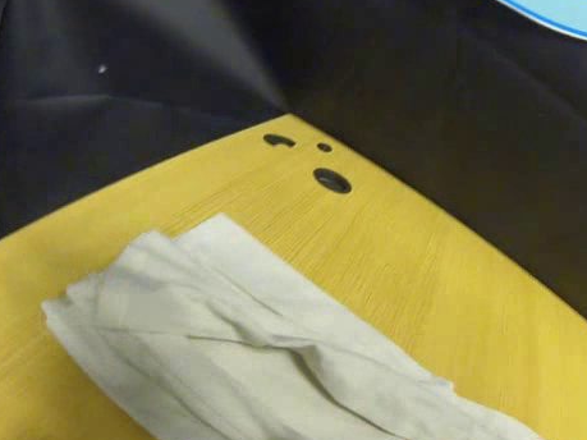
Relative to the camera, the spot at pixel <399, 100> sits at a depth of 51.0 cm.
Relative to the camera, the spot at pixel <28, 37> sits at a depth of 42.1 cm.
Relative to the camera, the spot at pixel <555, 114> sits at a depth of 38.8 cm.
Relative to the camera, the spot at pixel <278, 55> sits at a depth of 56.8 cm.
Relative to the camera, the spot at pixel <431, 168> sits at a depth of 54.8 cm.
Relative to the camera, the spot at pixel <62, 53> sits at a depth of 46.6 cm.
